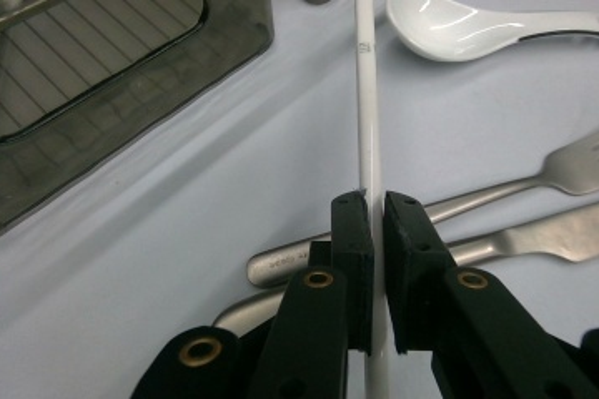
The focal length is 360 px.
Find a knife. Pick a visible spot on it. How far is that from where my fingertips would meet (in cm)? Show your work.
Where the fingertips would meet: pixel (371, 223), depth ≈ 11.4 cm
Knife: pixel (583, 233), depth ≈ 15.0 cm
Forward = object depth - fingertip depth = 15.0 - 11.4 = 3.6 cm
Right of the fingertips ≈ 9.1 cm
Down from the fingertips ≈ 0.7 cm
Total distance = √(forward² + right² + down²) = √(3.6² + 9.1² + 0.7²) = 9.8 cm
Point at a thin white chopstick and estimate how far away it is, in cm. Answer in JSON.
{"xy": [366, 83], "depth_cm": 12.7}
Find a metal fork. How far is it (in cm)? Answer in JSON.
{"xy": [596, 162], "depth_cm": 16.4}
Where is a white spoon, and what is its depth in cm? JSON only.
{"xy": [450, 30], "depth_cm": 17.3}
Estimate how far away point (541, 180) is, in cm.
15.7
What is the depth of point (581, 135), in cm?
17.0
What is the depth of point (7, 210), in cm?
12.8
